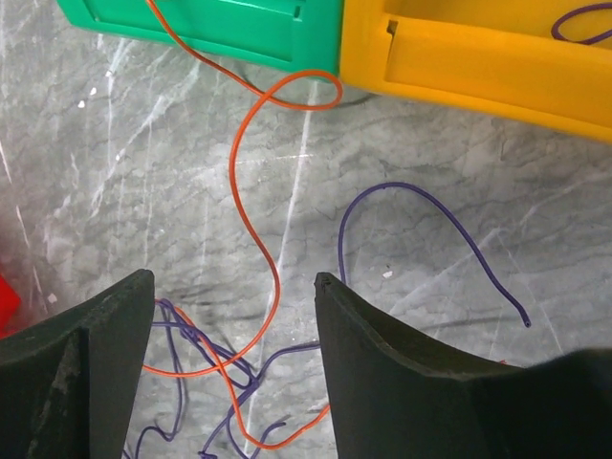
**Is there more horizontal room between the yellow bin at [462, 53] and the right edge of the photo than between it and the left edge?**
no

**What sign is the yellow bin at [462, 53]'s horizontal offset from centre if leftward counts as positive, positive or negative?**
negative

